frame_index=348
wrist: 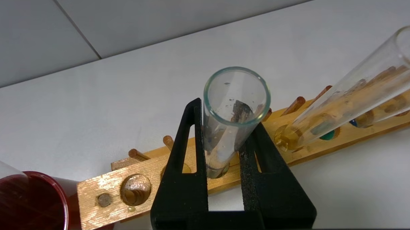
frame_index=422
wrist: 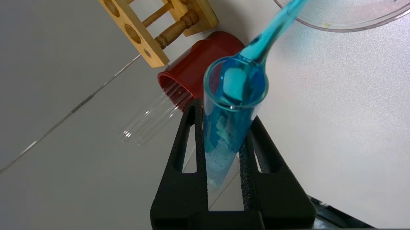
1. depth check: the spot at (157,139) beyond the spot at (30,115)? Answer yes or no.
Yes.
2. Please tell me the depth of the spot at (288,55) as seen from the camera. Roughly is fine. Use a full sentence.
The picture puts the spot at (288,55) at a depth of 217 millimeters.
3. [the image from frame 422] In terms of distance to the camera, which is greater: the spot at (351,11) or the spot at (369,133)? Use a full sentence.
Of the two, the spot at (351,11) and the spot at (369,133), the farther is the spot at (369,133).
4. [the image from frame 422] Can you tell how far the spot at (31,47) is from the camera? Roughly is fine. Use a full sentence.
Looking through the camera, the spot at (31,47) is about 323 millimeters away.
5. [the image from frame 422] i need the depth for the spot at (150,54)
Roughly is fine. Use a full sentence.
The spot at (150,54) appears at a camera distance of 220 millimeters.
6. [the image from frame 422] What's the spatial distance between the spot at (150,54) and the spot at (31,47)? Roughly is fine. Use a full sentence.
A straight line from the spot at (150,54) to the spot at (31,47) would be 238 millimeters long.
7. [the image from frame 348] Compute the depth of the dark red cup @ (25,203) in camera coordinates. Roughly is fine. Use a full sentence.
The picture puts the dark red cup @ (25,203) at a depth of 174 millimeters.
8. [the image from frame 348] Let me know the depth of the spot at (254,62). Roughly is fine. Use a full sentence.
Looking through the camera, the spot at (254,62) is about 289 millimeters away.
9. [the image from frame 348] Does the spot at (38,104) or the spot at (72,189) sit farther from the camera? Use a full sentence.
Given the spot at (38,104) and the spot at (72,189), the farther one from the lens is the spot at (38,104).
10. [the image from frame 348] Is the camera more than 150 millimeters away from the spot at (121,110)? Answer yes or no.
Yes.
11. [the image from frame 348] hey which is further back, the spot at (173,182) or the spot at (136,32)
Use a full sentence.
When the spot at (173,182) and the spot at (136,32) are compared by camera distance, the farther is the spot at (136,32).
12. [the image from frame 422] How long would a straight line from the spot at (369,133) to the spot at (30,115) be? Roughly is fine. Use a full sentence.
From the spot at (369,133) to the spot at (30,115) it is 459 millimeters.
